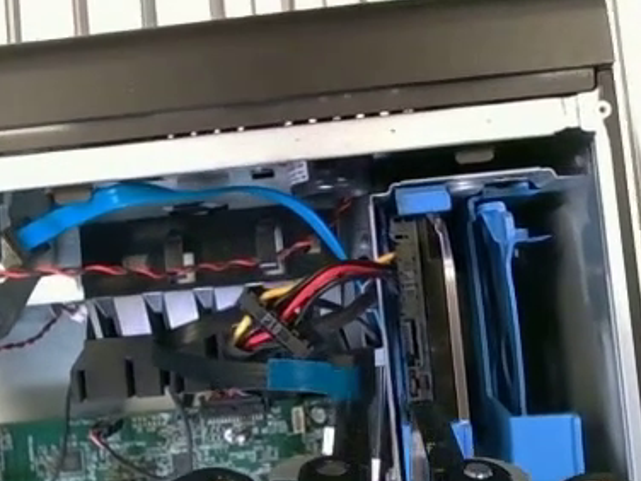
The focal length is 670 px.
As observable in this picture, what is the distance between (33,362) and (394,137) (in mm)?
266

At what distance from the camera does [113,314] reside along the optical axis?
0.277 meters

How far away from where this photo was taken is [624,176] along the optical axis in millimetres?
195

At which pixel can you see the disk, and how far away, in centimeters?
[425, 309], 21.4 centimeters

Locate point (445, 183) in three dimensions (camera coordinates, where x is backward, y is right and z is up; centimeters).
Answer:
(-21.4, 4.0, 1.8)

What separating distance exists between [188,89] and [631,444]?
167 millimetres

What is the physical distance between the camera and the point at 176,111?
20.2 centimetres

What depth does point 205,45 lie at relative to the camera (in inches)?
7.95

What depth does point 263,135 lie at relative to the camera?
0.200 m

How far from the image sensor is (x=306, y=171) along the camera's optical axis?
0.747 ft

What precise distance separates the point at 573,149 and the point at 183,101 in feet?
0.399

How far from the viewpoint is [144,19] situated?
0.388 meters

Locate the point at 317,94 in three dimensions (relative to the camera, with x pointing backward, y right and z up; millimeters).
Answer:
(-199, -1, 43)

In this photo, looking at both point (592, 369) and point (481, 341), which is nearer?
point (592, 369)

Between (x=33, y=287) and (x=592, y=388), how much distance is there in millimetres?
204

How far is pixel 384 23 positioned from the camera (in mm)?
198

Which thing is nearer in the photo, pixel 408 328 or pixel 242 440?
pixel 408 328

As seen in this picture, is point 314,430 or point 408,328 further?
point 314,430
